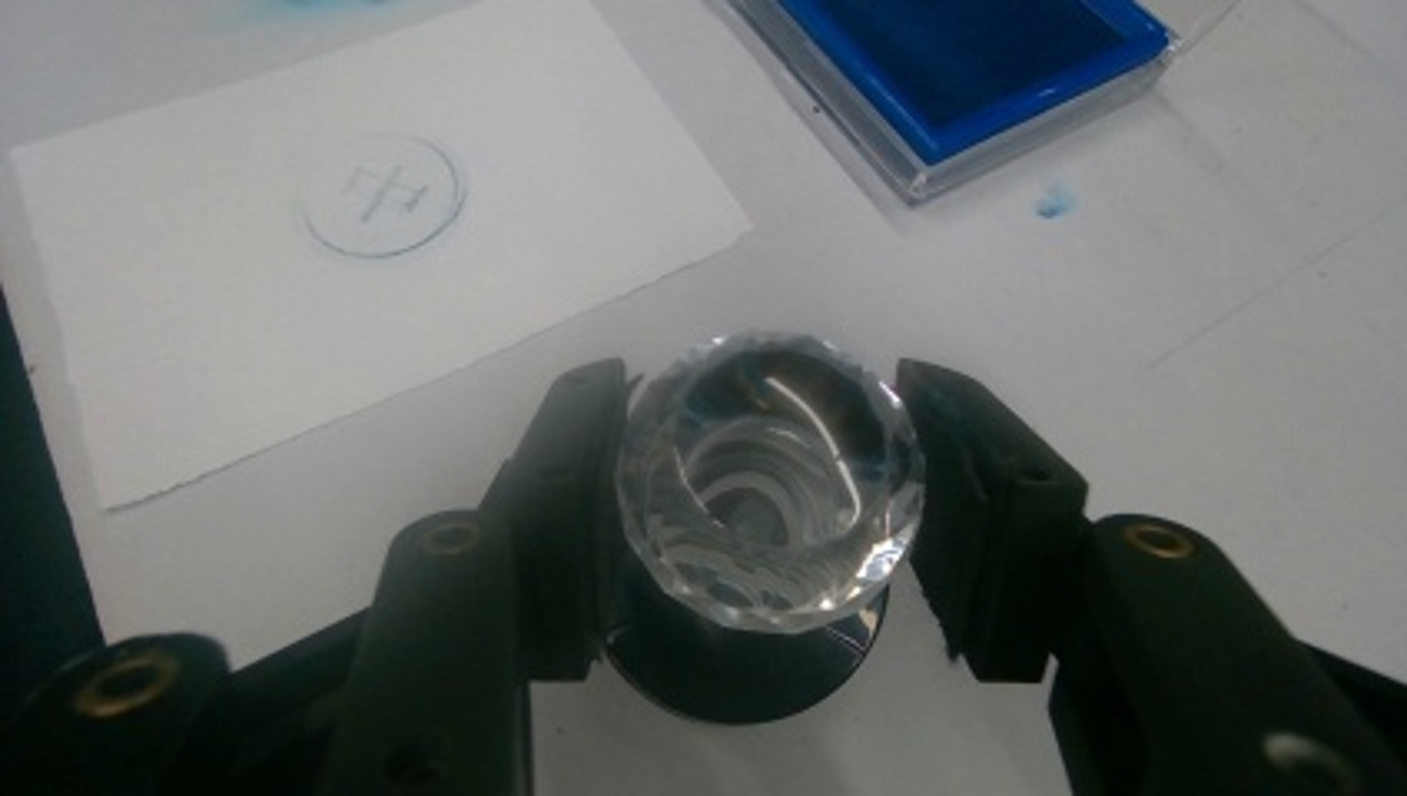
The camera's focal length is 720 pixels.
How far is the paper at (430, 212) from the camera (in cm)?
16.4
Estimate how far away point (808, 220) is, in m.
0.178
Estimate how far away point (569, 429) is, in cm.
8.9
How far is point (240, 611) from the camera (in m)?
0.135
